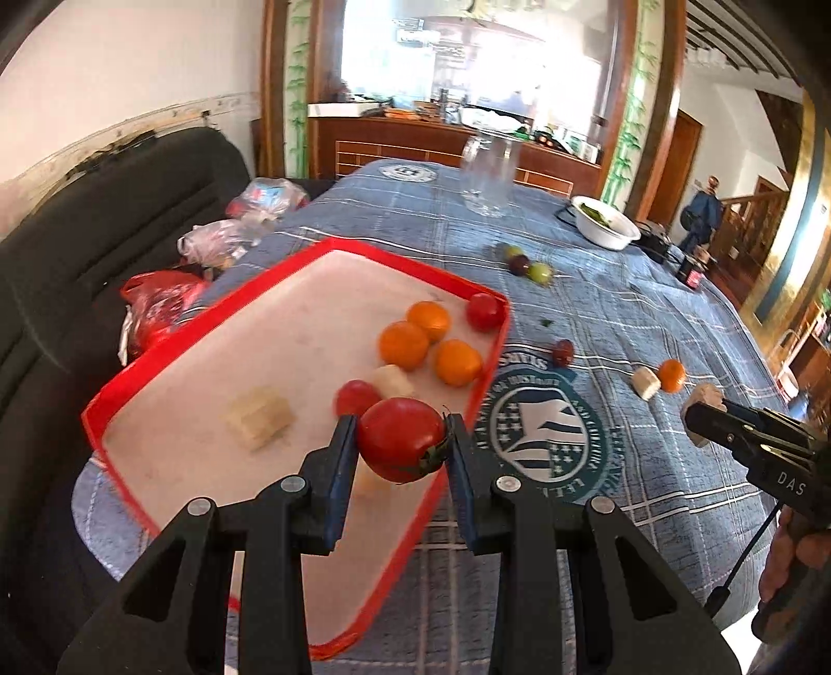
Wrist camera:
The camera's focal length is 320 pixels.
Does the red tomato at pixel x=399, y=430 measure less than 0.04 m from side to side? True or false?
True.
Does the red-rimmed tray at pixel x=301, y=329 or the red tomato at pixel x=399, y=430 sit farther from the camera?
The red-rimmed tray.
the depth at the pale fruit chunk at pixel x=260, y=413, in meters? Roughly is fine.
0.16 m.
